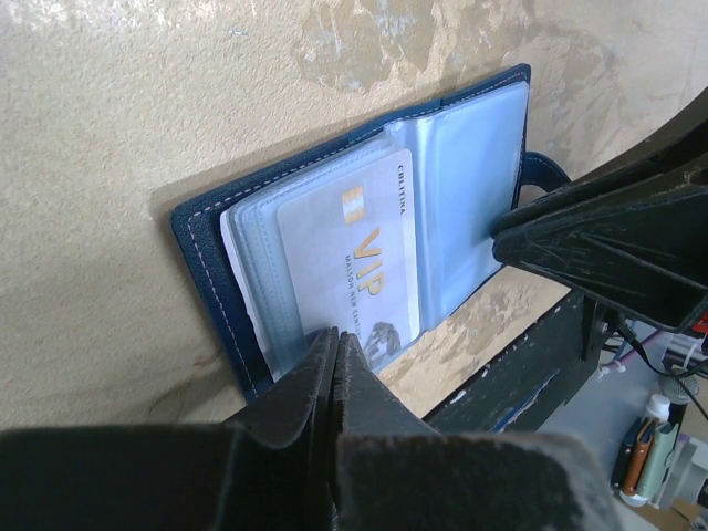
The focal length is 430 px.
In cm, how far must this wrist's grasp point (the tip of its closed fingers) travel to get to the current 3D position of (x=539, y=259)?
9.9

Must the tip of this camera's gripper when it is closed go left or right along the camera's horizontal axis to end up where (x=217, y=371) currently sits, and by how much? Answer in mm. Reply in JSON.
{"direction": "left", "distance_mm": 37}

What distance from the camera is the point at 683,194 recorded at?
15.1cm

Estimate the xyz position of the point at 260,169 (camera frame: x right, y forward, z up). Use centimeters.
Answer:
(-2.9, 12.3, 2.8)

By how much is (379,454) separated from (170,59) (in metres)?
0.10

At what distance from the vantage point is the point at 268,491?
48 mm

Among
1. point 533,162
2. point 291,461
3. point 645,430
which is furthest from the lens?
point 645,430

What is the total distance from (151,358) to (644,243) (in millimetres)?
184

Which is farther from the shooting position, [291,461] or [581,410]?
[581,410]

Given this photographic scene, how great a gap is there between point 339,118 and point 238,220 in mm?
50

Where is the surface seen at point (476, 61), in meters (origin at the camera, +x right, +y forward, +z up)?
(0.046, 0.172, 0.084)

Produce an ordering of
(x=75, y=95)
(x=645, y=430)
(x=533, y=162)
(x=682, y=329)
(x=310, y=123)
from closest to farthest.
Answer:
(x=75, y=95) < (x=310, y=123) < (x=682, y=329) < (x=533, y=162) < (x=645, y=430)

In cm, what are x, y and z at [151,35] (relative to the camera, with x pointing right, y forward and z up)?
(-4.7, 9.6, 5.3)

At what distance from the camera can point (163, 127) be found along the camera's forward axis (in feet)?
0.34

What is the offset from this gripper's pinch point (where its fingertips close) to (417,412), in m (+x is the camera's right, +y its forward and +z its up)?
(0.038, 0.082, -0.052)

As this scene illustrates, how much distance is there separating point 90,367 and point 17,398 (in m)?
0.02

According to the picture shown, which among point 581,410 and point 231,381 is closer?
point 231,381

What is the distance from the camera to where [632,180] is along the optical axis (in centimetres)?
17.6

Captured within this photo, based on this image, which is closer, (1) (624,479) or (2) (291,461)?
(2) (291,461)

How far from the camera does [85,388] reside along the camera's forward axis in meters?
0.11

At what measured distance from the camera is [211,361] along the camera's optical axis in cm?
13.4

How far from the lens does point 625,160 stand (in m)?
0.18

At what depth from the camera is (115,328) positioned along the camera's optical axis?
0.365ft

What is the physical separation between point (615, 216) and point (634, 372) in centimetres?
47.2

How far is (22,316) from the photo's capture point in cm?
9.7

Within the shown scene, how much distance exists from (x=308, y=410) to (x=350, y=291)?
0.235 feet

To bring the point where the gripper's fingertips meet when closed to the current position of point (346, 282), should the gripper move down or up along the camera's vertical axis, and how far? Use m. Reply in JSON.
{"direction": "up", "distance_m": 0.020}
